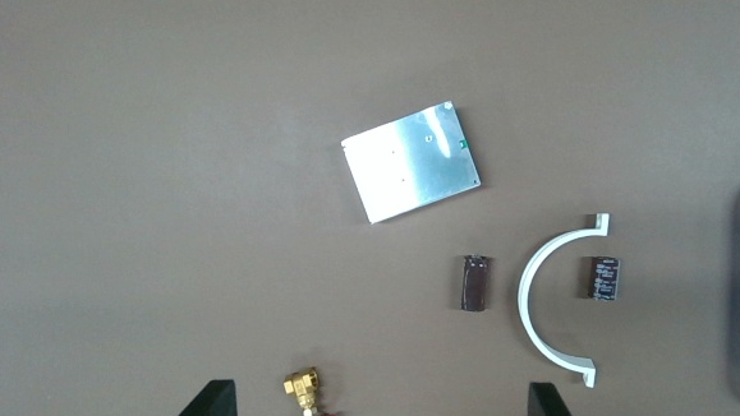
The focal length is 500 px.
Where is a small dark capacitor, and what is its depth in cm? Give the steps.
Pixel: (476, 268)
Opposite edges: (473, 311), (477, 255)
Apparent span = √((477 - 473)² + (311 - 255)²) = 56 px
Physical span ≈ 6.4 cm
Distance from the camera = focal length × physical span / apparent span = 500 × 6.4 / 56 = 57.1 cm
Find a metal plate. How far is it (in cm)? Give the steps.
Pixel: (410, 162)
Opposite edges: (356, 181), (467, 142)
Apparent span = √((467 - 356)² + (181 - 142)²) = 118 px
Physical span ≈ 13.0 cm
Distance from the camera = focal length × physical span / apparent span = 500 × 13.0 / 118 = 55.1 cm
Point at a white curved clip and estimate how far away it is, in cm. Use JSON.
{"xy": [578, 364], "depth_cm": 56.4}
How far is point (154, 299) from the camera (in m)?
0.619
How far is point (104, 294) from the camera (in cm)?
62.3
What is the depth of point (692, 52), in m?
0.555
